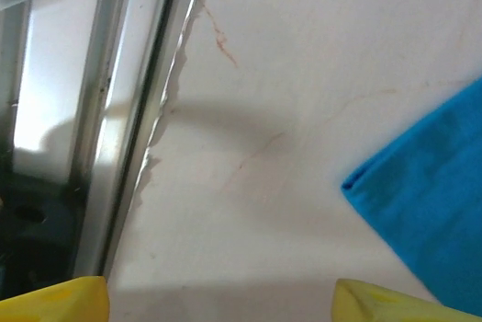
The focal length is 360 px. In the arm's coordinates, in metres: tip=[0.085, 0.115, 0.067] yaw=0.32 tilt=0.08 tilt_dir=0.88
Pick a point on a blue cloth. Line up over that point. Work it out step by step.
Blue cloth: at (433, 192)
Spot straight below the gripper: (212, 192)
Gap right in the picture ~ 0.089 m
Gap up in the picture ~ 0.000 m
Picture right, in the arm's axes = (cos(yaw), sin(yaw)) = (cos(0.32), sin(0.32)) = (0.949, 0.315)
Picture up, in the arm's axes = (-sin(yaw), cos(yaw)) = (-0.315, 0.949)
Move = gap right * picture right + gap up * picture up = 0.089 * (0.949, 0.315) + 0.000 * (-0.315, 0.949) = (0.084, 0.028) m
Target = tip + move = (0.085, 0.115) + (0.084, 0.028) = (0.169, 0.143) m
Distance to move = sqrt(0.084**2 + 0.028**2) = 0.089 m
Already lined up (within 0.02 m)? 0.089 >= 0.02, so no
